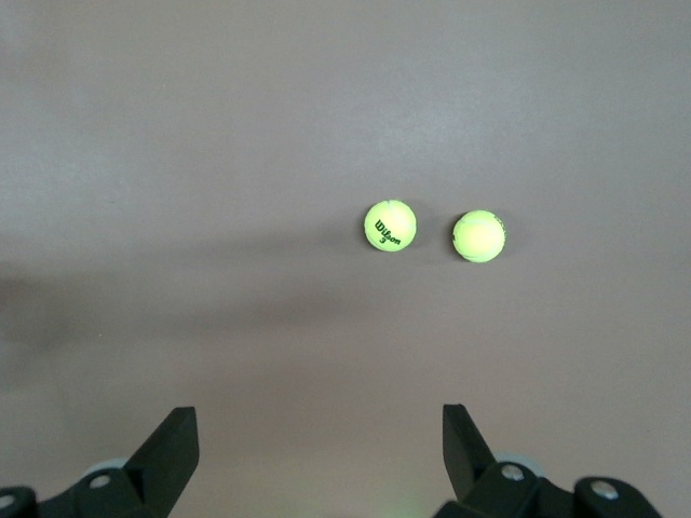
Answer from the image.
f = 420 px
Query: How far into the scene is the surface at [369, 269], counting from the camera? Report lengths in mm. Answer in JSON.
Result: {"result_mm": 594}
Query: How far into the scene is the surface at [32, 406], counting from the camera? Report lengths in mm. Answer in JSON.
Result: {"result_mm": 655}
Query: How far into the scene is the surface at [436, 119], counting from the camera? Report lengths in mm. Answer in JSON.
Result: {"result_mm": 550}
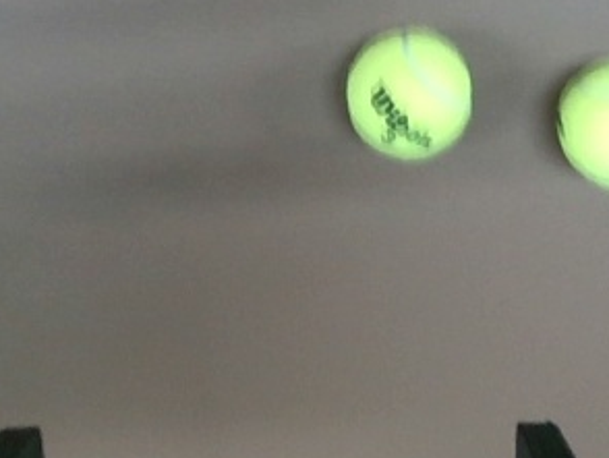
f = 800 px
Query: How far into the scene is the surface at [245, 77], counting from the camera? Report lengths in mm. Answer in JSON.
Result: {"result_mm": 466}
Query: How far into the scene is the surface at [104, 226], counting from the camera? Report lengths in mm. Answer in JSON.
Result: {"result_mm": 512}
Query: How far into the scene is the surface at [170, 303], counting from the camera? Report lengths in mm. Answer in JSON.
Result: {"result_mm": 529}
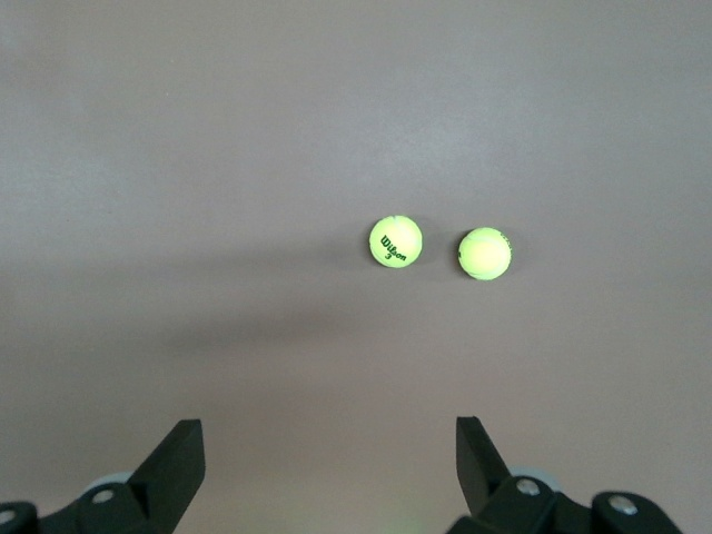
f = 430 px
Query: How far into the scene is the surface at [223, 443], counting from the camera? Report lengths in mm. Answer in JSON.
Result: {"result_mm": 646}
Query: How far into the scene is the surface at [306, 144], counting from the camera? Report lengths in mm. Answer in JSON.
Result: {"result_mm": 568}
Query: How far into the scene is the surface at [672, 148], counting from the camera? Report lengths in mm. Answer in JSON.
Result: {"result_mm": 564}
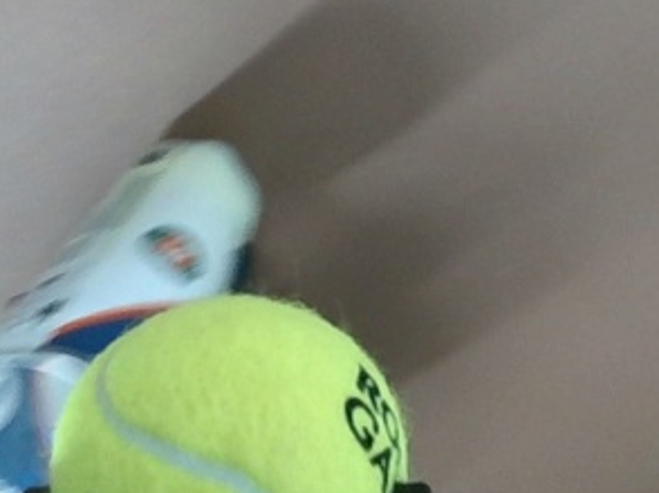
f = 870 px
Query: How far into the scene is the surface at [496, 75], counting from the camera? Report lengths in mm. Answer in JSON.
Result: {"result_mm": 435}
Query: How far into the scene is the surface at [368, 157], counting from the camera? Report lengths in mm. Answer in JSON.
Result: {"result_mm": 461}
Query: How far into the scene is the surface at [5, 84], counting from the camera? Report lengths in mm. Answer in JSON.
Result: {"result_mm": 450}
